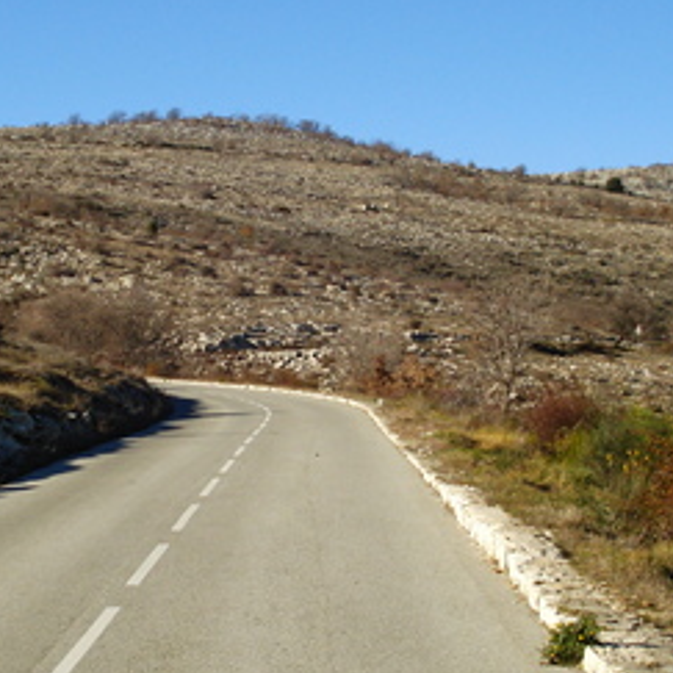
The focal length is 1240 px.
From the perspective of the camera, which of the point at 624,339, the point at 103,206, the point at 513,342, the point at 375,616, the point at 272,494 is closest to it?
the point at 375,616

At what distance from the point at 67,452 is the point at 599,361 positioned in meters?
22.4

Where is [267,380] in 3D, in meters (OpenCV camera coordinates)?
(-2.75, 1.74, 48.70)

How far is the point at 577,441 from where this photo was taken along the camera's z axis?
20129 millimetres

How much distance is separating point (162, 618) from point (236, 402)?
29.1 m

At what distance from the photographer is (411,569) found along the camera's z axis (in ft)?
40.2

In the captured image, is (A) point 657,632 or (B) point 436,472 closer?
(A) point 657,632

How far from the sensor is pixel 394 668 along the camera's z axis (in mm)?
8418

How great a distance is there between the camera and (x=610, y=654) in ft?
27.3

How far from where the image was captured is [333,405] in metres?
38.6

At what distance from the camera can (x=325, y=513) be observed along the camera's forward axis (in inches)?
632

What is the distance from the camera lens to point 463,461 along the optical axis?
2081 cm

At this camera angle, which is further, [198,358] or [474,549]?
[198,358]

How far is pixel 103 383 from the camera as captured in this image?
3239cm

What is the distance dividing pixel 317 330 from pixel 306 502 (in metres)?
35.5

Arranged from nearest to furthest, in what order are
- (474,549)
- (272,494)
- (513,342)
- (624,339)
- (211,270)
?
(474,549), (272,494), (513,342), (624,339), (211,270)

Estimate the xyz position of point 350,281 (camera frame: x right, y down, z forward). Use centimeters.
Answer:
(66, -282, 6298)

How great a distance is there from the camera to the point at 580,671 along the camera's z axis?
27.8ft

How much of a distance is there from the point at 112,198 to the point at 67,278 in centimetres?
2576

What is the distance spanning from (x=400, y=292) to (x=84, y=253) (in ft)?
51.0

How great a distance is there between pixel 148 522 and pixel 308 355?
34.9 m

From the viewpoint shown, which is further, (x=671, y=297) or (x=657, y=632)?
(x=671, y=297)

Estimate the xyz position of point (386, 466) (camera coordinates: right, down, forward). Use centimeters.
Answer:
(86, 229, 2201)
